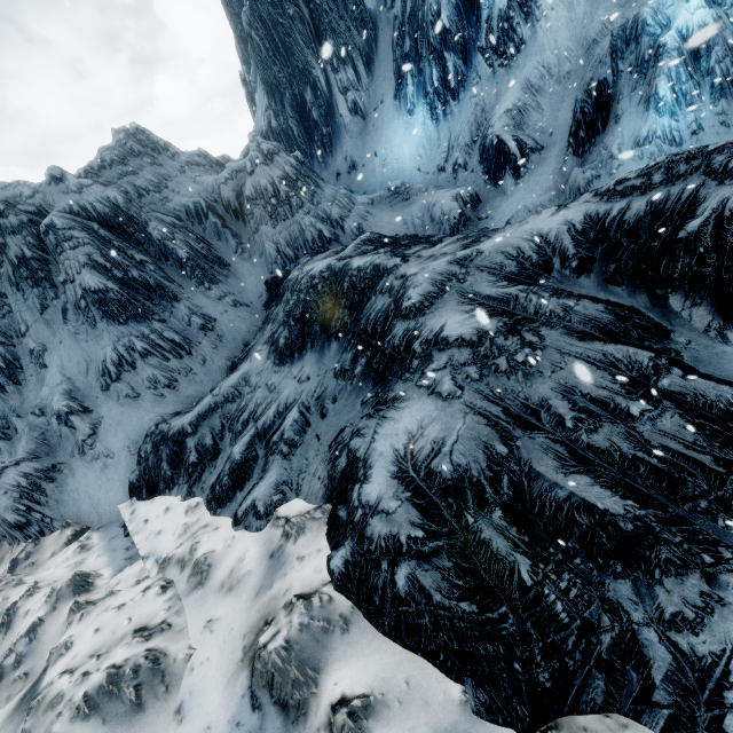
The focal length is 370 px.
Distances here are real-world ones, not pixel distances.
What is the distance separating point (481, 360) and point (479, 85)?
722 inches

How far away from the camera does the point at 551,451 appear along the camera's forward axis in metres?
4.62

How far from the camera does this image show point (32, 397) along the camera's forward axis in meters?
14.7

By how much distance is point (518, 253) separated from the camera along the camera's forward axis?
7.27 meters

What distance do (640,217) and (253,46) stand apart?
32.0 m

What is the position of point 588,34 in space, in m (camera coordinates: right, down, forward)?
(8.97, -13.41, 14.83)

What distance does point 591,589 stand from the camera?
3.85 metres

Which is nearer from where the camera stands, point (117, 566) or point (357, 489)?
point (357, 489)

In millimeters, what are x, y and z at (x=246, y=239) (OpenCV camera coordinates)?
(-5756, -6086, 17625)

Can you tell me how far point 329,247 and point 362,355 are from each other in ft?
31.7

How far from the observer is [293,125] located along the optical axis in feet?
90.4

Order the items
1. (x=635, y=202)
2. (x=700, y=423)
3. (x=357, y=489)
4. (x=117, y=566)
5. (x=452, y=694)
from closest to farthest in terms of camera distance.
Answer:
(x=452, y=694)
(x=700, y=423)
(x=357, y=489)
(x=635, y=202)
(x=117, y=566)

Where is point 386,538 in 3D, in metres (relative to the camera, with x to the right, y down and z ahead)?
(0.26, 2.21, 4.71)

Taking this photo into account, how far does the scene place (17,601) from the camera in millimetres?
8430

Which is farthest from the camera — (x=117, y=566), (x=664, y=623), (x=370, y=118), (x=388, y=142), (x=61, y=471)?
(x=370, y=118)

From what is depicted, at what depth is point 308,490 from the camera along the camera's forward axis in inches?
288

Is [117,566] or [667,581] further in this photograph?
[117,566]

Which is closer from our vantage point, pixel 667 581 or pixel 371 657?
pixel 667 581

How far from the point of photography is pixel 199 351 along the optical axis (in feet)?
47.9

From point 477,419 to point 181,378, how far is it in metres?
12.3

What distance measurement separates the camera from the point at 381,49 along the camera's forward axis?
2348cm

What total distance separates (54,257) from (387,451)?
1659 centimetres

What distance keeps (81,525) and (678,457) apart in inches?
591
